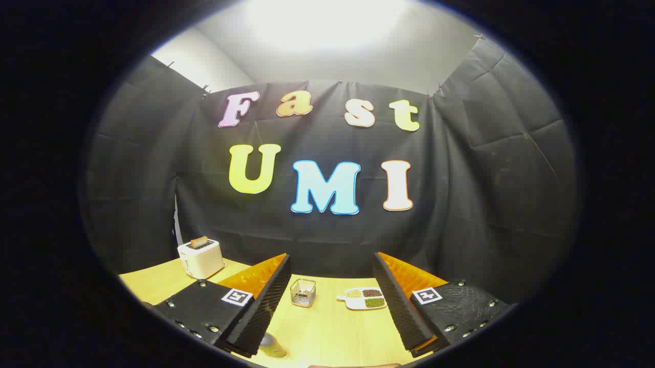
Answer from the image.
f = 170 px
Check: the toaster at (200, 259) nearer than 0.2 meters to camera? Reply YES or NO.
NO.
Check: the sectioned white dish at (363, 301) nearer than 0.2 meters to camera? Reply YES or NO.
NO.
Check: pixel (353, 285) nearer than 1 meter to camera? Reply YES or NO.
YES.
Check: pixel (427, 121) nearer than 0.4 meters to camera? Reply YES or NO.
NO.
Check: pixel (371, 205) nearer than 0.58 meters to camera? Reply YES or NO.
NO.
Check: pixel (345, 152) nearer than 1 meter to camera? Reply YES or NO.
YES.
